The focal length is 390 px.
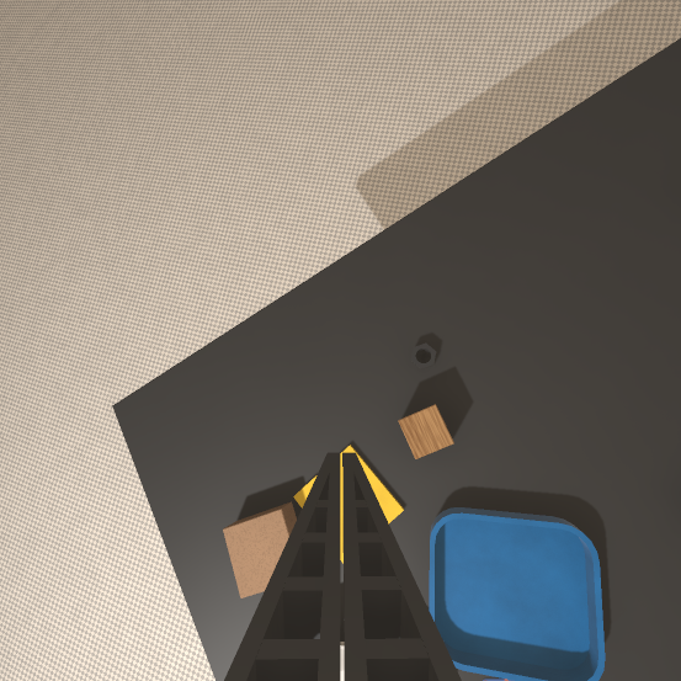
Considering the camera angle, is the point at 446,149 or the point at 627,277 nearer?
the point at 627,277

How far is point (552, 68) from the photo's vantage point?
1.361 m

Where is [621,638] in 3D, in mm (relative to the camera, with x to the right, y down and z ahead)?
(264, 280, 362)

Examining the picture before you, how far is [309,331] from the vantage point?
1.589 ft

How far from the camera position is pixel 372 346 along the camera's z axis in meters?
0.463

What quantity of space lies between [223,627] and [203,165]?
1669mm

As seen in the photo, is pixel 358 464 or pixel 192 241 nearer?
pixel 358 464

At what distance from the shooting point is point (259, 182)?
156.7cm

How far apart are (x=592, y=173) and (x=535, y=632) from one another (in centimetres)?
48.7

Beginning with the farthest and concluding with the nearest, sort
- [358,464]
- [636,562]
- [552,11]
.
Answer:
1. [552,11]
2. [636,562]
3. [358,464]

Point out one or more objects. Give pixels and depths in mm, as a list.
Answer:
- tray (517, 596): 384 mm
- box (259, 546): 422 mm
- cube (425, 431): 392 mm
- nut (427, 349): 434 mm

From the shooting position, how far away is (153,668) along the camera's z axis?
134.4 centimetres

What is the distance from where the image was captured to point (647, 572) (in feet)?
1.198

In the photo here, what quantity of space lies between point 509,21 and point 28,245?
223.0cm

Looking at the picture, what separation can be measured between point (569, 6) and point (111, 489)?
2.456m

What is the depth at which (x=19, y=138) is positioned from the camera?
76.37 inches

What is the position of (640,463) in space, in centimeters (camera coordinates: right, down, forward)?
(29.7, 12.2, 38.1)

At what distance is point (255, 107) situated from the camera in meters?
1.632
